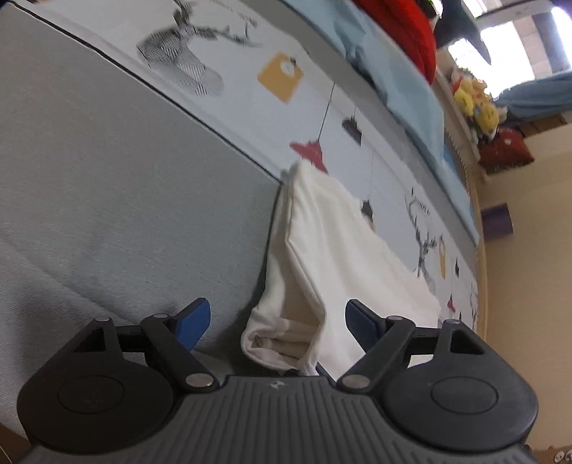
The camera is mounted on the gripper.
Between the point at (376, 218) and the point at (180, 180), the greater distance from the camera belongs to the point at (376, 218).
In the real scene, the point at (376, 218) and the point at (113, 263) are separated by 39.4 centimeters, point to point.
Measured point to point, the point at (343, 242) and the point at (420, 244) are 33.8 centimeters apart.
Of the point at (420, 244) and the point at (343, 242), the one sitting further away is the point at (420, 244).
